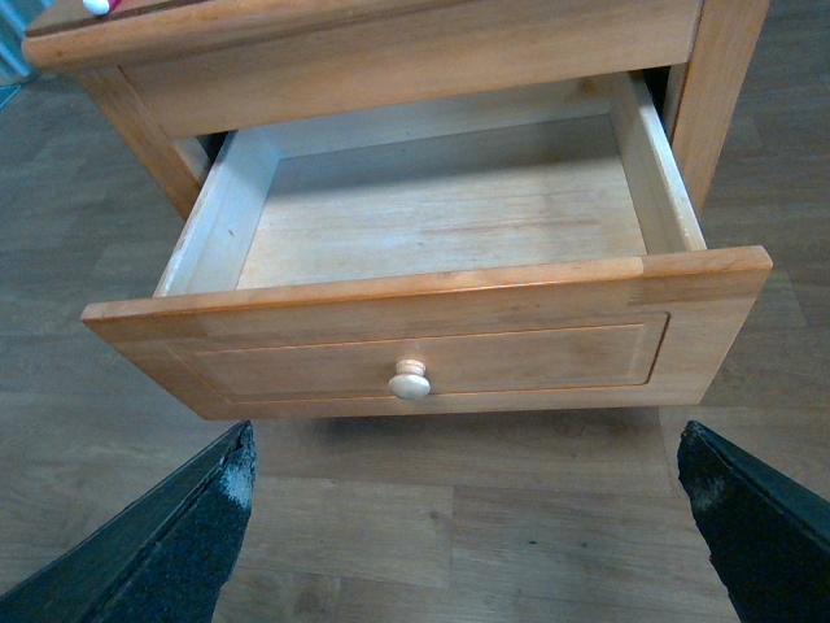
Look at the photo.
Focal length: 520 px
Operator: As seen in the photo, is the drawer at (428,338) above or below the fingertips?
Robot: above
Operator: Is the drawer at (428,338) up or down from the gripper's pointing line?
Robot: down
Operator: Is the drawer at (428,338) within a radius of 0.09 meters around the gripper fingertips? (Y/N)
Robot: N
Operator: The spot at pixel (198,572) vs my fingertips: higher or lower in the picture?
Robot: lower
